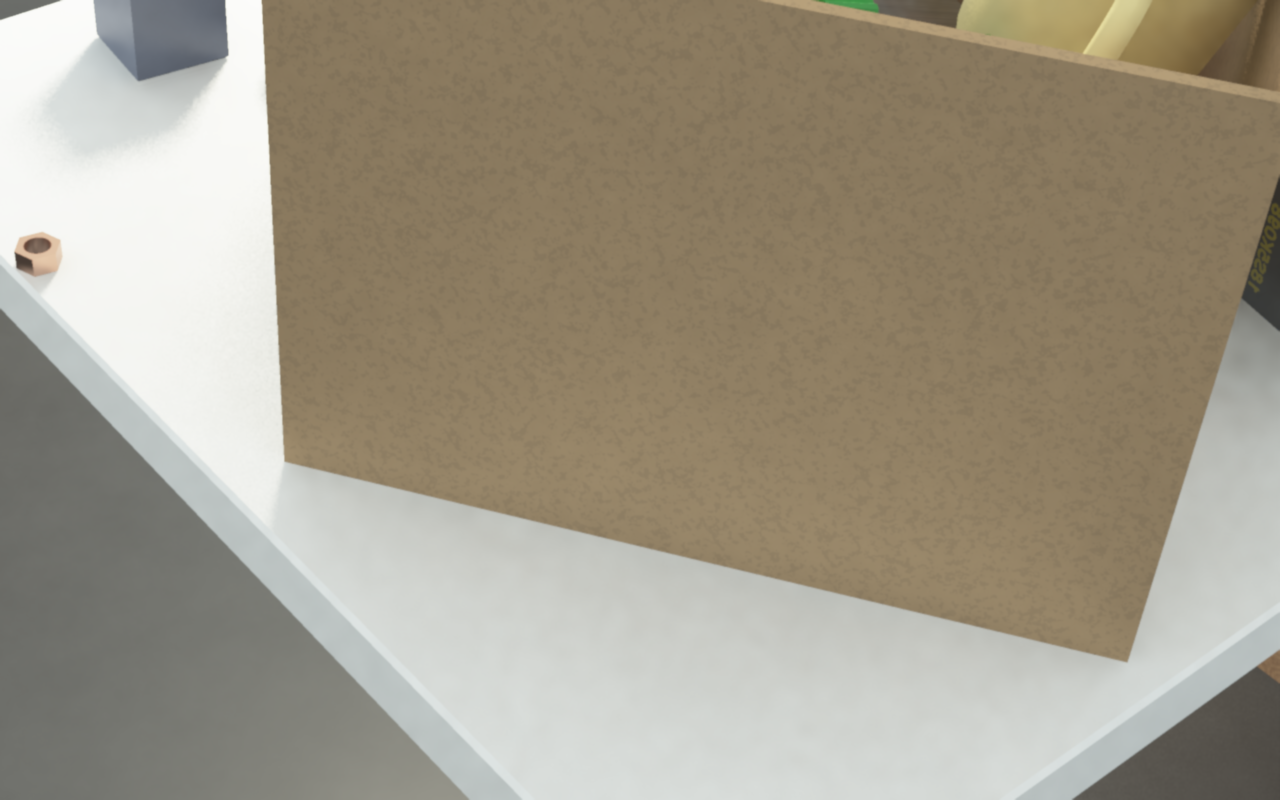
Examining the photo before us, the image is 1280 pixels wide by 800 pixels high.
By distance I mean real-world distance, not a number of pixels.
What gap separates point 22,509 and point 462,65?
1065 millimetres

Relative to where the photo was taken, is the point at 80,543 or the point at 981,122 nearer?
the point at 981,122

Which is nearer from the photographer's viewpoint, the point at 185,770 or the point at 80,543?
the point at 185,770

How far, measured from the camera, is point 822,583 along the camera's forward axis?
0.751 meters

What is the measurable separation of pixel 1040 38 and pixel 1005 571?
173mm

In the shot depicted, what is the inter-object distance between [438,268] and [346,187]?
39mm

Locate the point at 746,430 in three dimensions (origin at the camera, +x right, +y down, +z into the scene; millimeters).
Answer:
(35, 10, 717)

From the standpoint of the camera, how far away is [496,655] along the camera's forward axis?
0.720 m

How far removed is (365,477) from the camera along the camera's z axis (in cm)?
77.8

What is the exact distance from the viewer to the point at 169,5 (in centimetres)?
94.6

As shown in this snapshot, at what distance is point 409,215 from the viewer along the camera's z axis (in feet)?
2.291

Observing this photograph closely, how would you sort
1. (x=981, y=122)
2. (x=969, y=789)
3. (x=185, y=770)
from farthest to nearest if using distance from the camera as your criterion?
(x=185, y=770), (x=969, y=789), (x=981, y=122)

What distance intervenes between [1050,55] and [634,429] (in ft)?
0.652

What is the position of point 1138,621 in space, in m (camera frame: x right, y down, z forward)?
(0.164, 0.073, 0.724)

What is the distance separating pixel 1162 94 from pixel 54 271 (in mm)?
449

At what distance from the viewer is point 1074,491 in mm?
697

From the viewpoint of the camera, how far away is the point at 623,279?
69.2 cm

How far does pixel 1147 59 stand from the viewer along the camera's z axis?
69.8 centimetres

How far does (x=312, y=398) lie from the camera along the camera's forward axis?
760 mm

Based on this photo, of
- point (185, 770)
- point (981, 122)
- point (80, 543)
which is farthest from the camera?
point (80, 543)

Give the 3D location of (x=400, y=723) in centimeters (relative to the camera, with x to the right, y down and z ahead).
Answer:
(-7.9, 10.7, 73.0)

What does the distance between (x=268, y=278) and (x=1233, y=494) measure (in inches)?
14.76

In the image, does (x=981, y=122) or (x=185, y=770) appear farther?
(x=185, y=770)
